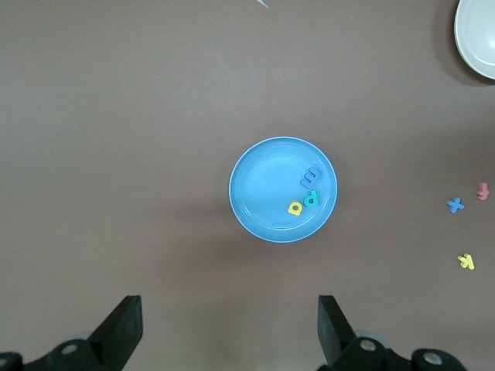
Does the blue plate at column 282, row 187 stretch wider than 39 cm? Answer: no
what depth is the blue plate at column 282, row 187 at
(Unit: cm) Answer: I'd say 56.3 cm.
